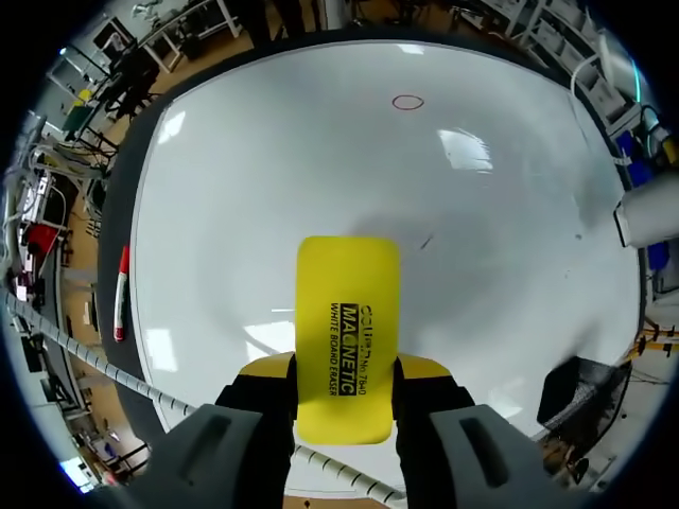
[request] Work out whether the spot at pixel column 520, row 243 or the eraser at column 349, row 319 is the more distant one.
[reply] I think the spot at pixel column 520, row 243.
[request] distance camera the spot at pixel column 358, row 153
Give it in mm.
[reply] The camera is 183 millimeters from the spot at pixel column 358, row 153.
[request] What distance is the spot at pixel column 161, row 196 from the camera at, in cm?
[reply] Close to 19.8 centimeters.
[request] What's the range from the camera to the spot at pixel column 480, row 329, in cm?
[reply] 15.8 centimeters or so.
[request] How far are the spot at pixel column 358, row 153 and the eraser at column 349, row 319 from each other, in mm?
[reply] Approximately 151 millimeters.
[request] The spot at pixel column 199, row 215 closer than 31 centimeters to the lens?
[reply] yes
